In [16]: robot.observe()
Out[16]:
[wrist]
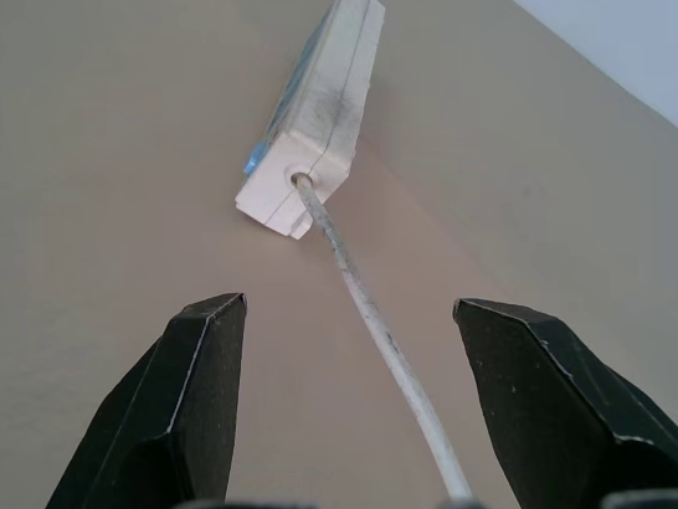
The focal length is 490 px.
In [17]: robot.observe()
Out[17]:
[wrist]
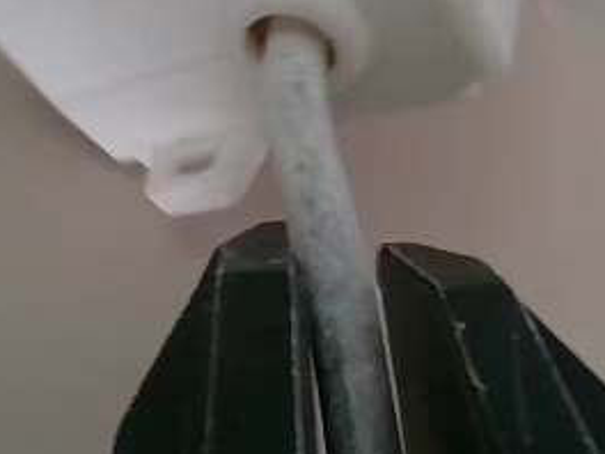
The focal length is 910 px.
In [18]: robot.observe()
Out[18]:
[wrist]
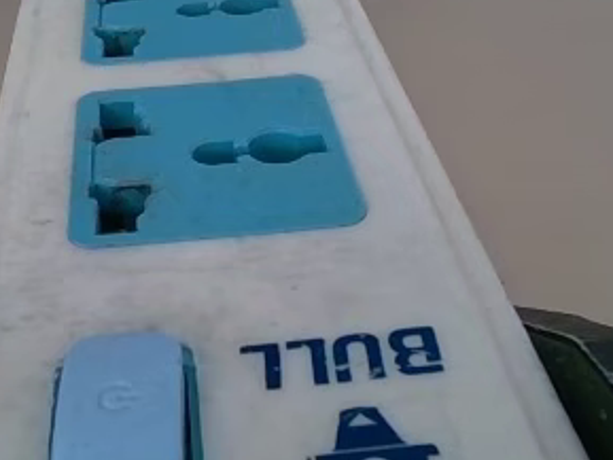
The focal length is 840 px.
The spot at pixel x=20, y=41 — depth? 4.9 inches
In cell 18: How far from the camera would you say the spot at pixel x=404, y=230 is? 3.5 inches
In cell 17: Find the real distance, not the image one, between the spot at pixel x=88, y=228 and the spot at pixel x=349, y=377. 2.4 inches
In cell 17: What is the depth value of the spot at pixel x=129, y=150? 5.2 inches
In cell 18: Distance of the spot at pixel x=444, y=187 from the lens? 3.8 inches
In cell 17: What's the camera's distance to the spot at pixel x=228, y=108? 4.6 inches
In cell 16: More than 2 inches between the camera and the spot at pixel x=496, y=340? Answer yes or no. yes
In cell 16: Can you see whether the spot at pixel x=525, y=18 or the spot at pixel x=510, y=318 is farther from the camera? the spot at pixel x=525, y=18
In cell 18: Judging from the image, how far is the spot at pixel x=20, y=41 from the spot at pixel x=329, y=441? 3.4 inches
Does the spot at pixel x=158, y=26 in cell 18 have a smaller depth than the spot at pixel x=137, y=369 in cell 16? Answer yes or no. no
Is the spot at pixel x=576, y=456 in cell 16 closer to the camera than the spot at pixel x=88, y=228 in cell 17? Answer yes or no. yes
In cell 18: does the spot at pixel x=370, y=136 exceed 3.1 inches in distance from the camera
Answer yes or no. yes
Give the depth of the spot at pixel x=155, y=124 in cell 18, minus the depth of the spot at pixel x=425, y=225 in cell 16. -8.4 inches
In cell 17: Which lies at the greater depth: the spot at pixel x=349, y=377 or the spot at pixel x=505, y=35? the spot at pixel x=505, y=35
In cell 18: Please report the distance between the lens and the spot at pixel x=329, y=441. 2.7 inches
